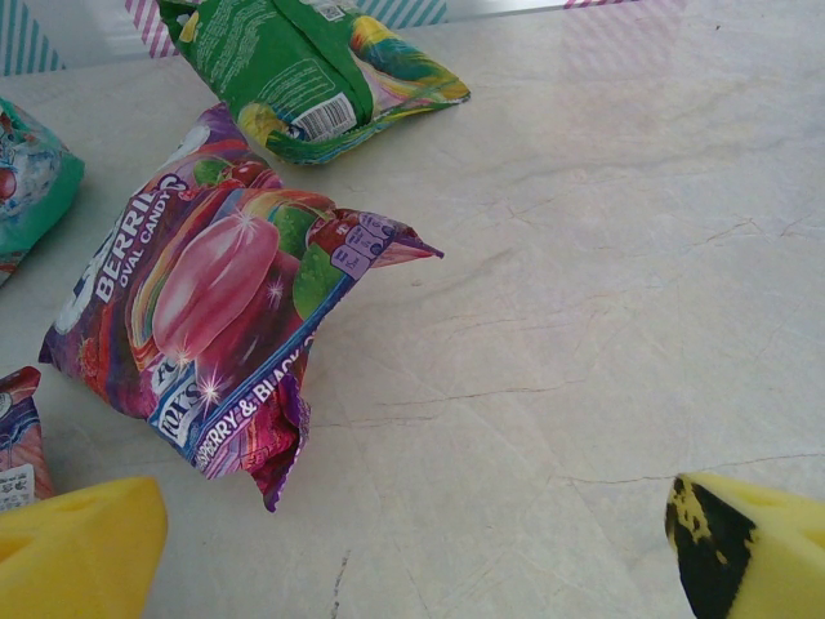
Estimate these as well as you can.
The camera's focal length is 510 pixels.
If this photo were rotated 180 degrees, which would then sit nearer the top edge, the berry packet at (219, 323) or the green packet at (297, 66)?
the berry packet
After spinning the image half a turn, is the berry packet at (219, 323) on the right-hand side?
yes
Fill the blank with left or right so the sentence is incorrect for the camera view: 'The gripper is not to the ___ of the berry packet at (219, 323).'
right
